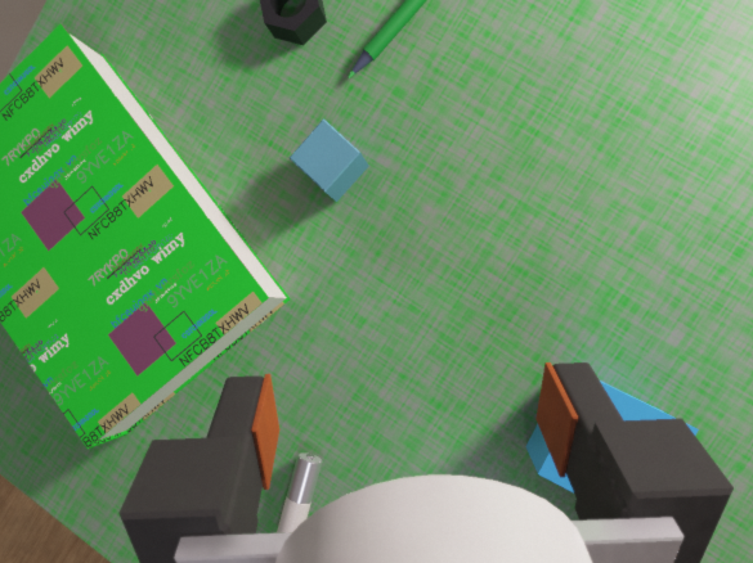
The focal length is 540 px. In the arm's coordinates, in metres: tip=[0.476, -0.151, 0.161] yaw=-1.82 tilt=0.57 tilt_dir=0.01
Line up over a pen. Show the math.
Pen: pixel (386, 34)
Going straight down, the gripper lands at: (431, 360)
Error right in the picture ≈ -0.016 m
Error up in the picture ≈ 0.180 m
Picture right, in the arm's axes = (cos(yaw), sin(yaw)) = (cos(-1.82), sin(-1.82)) = (-0.247, -0.969)
Picture up, in the arm's axes = (-sin(yaw), cos(yaw)) = (0.969, -0.247)
Move = error right × picture right + error up × picture up = -0.016 × (-0.247, -0.969) + 0.180 × (0.969, -0.247) = (0.178, -0.029) m
New position = tip + move = (0.476, -0.151) + (0.178, -0.029) = (0.654, -0.180) m
Length of the move = √(0.178² + (-0.029)²) = 0.180 m
Lined up to begin with (within 0.02 m)? 0.180 ≥ 0.02, so no
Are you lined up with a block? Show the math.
Block: pixel (330, 160)
Going straight down, the gripper lands at: (431, 360)
Error right in the picture ≈ -0.046 m
Error up in the picture ≈ 0.108 m
Picture right, in the arm's axes = (cos(yaw), sin(yaw)) = (cos(-1.82), sin(-1.82)) = (-0.247, -0.969)
Picture up, in the arm's axes = (-sin(yaw), cos(yaw)) = (0.969, -0.247)
Move = error right × picture right + error up × picture up = -0.046 × (-0.247, -0.969) + 0.108 × (0.969, -0.247) = (0.116, 0.018) m
New position = tip + move = (0.476, -0.151) + (0.116, 0.018) = (0.592, -0.133) m
Length of the move = √(0.116² + 0.018²) = 0.117 m
Lined up (within 0.02 m)? 0.117 ≥ 0.02, so no
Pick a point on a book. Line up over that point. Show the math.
Book: pixel (99, 242)
Going straight down, the gripper lands at: (431, 360)
Error right in the picture ≈ -0.174 m
Error up in the picture ≈ 0.072 m
Picture right, in the arm's axes = (cos(yaw), sin(yaw)) = (cos(-1.82), sin(-1.82)) = (-0.247, -0.969)
Picture up, in the arm's axes = (-sin(yaw), cos(yaw)) = (0.969, -0.247)
Move = error right × picture right + error up × picture up = -0.174 × (-0.247, -0.969) + 0.072 × (0.969, -0.247) = (0.113, 0.151) m
New position = tip + move = (0.476, -0.151) + (0.113, 0.151) = (0.589, 0.000) m
Length of the move = √(0.113² + 0.151²) = 0.189 m
Lined up to begin with (within 0.02 m)? 0.189 ≥ 0.02, so no
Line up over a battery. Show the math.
Battery: pixel (300, 491)
Going straight down, the gripper lands at: (431, 360)
Error right in the picture ≈ -0.073 m
Error up in the picture ≈ -0.069 m
Picture right, in the arm's axes = (cos(yaw), sin(yaw)) = (cos(-1.82), sin(-1.82)) = (-0.247, -0.969)
Picture up, in the arm's axes = (-sin(yaw), cos(yaw)) = (0.969, -0.247)
Move = error right × picture right + error up × picture up = -0.073 × (-0.247, -0.969) + (-0.069) × (0.969, -0.247) = (-0.049, 0.088) m
New position = tip + move = (0.476, -0.151) + (-0.049, 0.088) = (0.427, -0.063) m
Length of the move = √((-0.049)² + 0.088²) = 0.101 m
Lined up to begin with (within 0.02 m)? 0.101 ≥ 0.02, so no
